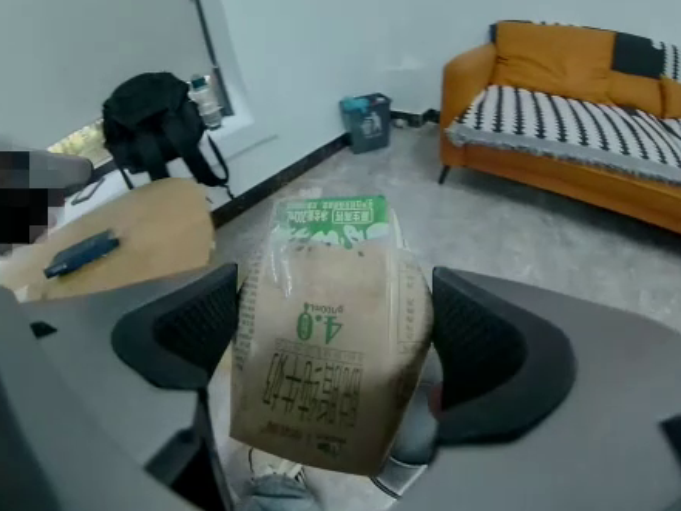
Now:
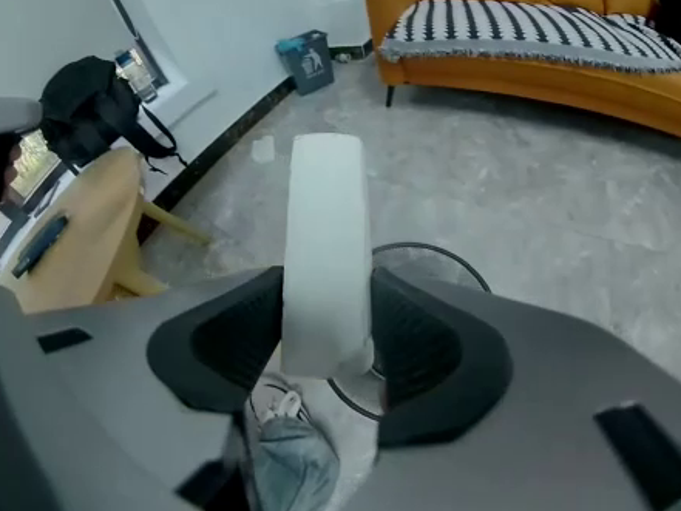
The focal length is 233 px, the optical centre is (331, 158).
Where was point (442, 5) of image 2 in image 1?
[511, 95]
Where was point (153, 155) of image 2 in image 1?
[205, 182]
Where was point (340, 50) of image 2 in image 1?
[399, 115]
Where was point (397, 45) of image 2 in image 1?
[465, 131]
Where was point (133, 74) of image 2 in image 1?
[203, 100]
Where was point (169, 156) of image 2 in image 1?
[219, 186]
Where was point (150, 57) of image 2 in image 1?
[222, 87]
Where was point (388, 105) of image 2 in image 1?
[440, 183]
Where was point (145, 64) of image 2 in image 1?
[216, 91]
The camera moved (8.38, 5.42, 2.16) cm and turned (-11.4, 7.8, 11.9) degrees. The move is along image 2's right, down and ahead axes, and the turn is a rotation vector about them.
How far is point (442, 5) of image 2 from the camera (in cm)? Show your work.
In image 1: (511, 95)
Lens distortion: too large to triangulate
Estimated depth ≈ 71.9 cm
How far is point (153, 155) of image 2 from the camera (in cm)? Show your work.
In image 1: (205, 182)
Lens distortion: too large to triangulate
Estimated depth ≈ 76.8 cm
